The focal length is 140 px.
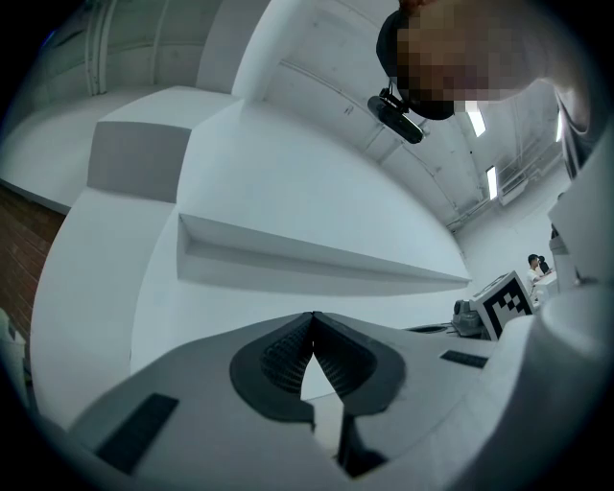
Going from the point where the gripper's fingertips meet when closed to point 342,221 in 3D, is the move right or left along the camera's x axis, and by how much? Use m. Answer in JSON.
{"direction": "right", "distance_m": 0.143}

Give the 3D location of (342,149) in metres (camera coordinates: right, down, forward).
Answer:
(0.339, -0.930, 1.267)

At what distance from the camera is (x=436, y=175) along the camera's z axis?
1969 mm

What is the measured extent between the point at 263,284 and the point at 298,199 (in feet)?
1.167

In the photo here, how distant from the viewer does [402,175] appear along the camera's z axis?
1.897 m

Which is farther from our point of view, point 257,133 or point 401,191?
point 401,191

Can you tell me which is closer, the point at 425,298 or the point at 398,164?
the point at 425,298

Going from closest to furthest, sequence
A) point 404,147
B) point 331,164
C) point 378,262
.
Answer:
point 378,262
point 331,164
point 404,147

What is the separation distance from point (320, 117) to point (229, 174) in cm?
146.9

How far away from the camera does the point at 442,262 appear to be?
1.244m

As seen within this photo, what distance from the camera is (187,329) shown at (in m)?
0.314

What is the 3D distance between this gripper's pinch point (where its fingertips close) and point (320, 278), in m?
0.532

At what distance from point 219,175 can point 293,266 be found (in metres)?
0.446

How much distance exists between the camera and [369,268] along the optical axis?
0.771 metres

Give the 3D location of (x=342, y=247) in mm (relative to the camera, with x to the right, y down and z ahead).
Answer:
(134, 21, 556)

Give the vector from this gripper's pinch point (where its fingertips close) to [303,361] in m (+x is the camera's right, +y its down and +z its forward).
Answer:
(-0.012, 0.030, -0.026)

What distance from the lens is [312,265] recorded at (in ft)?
2.096

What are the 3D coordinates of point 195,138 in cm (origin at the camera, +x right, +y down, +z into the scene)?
(-30.2, -27.7, 27.3)

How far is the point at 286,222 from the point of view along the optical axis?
48.1 cm

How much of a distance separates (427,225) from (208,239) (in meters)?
2.183

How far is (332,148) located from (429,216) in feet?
6.566

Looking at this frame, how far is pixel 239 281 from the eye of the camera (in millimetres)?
463

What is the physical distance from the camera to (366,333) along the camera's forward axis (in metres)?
0.067

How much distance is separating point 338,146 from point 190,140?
134.6cm

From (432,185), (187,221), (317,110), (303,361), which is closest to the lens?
(303,361)

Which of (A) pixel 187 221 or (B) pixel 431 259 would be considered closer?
(A) pixel 187 221

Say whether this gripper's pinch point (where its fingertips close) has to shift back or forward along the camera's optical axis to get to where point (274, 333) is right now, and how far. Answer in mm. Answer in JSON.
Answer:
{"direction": "back", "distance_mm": 39}
